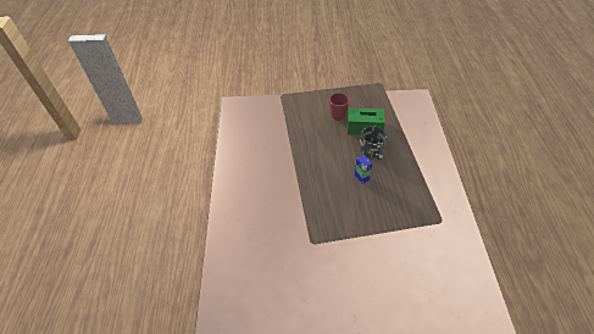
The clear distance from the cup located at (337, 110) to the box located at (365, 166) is 21.3 cm.
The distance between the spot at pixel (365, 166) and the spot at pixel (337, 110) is 26.0 cm.
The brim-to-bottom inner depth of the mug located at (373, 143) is 6.2 cm.
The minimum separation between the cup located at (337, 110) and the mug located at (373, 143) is 10.8 cm.
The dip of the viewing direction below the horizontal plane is 51°.
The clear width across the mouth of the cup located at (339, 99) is 5.8 cm.
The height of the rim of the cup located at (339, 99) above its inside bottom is 7.1 cm.
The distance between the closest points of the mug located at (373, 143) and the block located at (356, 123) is 2.3 cm.
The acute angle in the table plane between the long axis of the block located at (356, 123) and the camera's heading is 84°.
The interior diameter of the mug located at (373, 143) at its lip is 7.2 cm.
